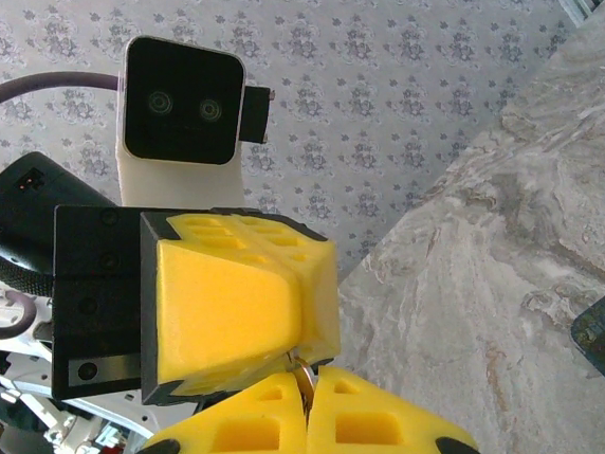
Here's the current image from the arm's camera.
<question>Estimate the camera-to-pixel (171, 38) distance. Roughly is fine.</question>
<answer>61 cm</answer>
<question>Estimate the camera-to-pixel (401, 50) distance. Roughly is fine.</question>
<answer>66 cm</answer>
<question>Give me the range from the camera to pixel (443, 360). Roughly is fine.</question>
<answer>42 cm</answer>
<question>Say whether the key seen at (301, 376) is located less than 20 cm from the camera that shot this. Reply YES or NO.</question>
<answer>YES</answer>
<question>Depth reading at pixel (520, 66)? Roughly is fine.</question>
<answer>70 cm</answer>
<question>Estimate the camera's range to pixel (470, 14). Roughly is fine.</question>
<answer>66 cm</answer>
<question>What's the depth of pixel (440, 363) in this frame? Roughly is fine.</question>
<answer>42 cm</answer>
